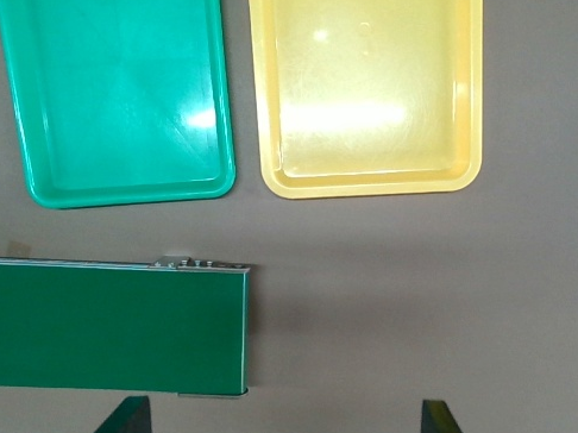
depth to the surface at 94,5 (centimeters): 57.3
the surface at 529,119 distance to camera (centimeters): 55.7
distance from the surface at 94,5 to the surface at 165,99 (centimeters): 13.4
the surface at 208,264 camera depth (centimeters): 57.5
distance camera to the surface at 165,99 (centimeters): 58.0
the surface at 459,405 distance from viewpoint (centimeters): 60.2
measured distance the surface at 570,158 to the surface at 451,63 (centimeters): 19.4
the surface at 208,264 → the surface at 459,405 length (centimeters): 38.8
